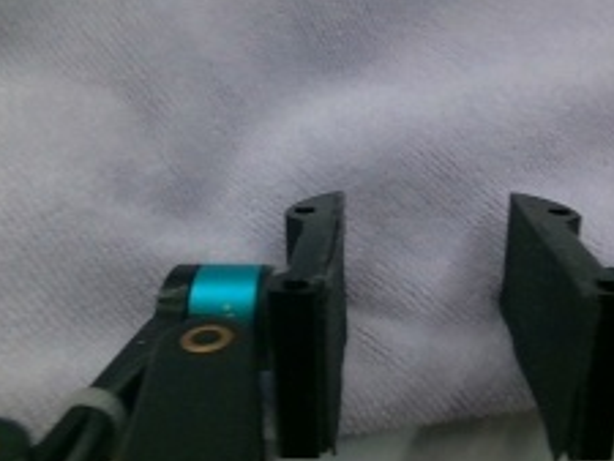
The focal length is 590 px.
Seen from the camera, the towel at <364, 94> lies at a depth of 11.9 centimeters.
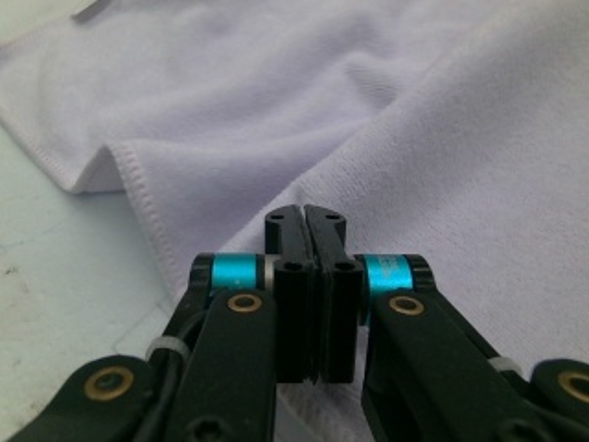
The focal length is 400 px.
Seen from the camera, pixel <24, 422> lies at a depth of 11.3 centimeters.
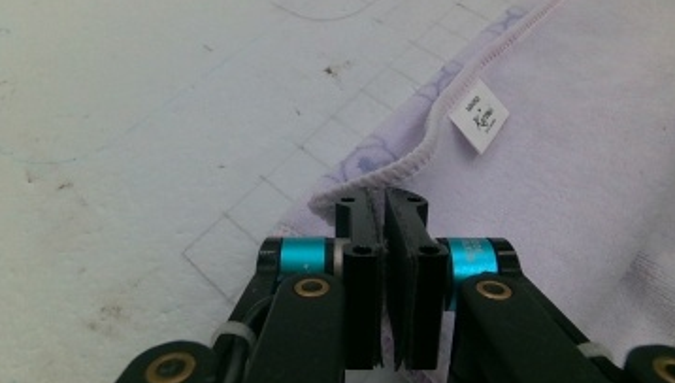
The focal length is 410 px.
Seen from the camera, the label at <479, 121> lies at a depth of 16.5 centimeters.
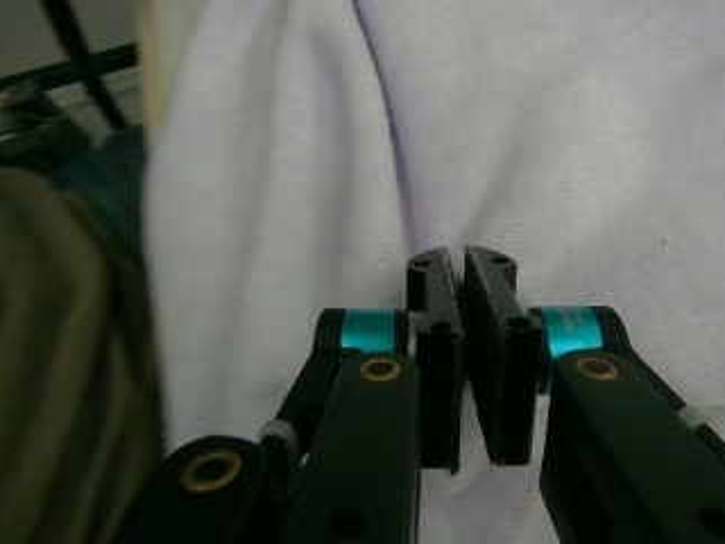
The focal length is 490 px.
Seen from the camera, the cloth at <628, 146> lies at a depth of 17.0 centimeters.
